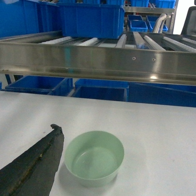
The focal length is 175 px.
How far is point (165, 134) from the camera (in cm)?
47.4
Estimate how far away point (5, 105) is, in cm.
54.5
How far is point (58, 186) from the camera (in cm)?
33.1
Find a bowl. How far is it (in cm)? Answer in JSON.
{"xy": [94, 158], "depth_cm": 39.0}
